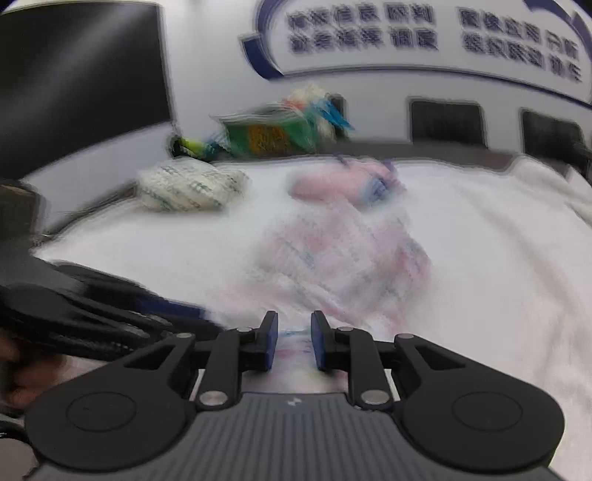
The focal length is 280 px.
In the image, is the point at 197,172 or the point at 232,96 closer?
the point at 197,172

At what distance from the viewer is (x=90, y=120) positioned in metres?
1.50

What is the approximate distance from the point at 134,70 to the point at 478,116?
2673 millimetres

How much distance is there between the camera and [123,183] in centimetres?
195.0

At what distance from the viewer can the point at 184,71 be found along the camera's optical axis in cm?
225.7

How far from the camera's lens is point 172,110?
231.2cm

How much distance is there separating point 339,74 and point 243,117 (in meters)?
1.92

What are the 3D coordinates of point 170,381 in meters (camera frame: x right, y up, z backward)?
(-0.033, -0.033, -0.061)

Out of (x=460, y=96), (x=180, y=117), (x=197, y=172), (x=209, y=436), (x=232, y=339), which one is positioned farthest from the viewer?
(x=180, y=117)

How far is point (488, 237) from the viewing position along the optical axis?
294 mm

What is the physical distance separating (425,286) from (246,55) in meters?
2.89

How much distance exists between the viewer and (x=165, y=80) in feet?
6.87

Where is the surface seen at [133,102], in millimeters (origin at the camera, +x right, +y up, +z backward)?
(-1423, 1305, -1836)

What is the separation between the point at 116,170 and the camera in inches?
73.26

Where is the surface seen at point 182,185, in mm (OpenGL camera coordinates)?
(-207, 121, -461)

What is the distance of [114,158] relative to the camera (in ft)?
5.98

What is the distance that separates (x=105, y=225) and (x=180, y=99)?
8.308ft

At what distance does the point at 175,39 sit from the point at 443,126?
264.8 cm

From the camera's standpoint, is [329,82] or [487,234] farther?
[329,82]

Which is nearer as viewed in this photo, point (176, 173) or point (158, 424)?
point (158, 424)

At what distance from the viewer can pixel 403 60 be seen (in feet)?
6.11

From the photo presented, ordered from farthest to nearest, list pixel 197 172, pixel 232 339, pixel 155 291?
pixel 197 172, pixel 155 291, pixel 232 339

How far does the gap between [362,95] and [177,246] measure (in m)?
2.40
